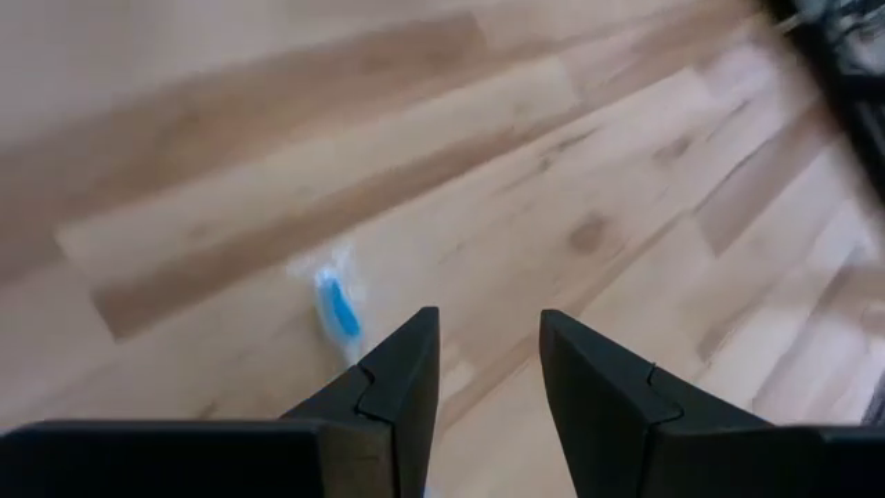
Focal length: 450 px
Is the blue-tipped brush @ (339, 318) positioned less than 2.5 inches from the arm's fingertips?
no

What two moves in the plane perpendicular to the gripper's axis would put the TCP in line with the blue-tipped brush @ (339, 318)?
2.0 inches to the left; 1.1 inches down

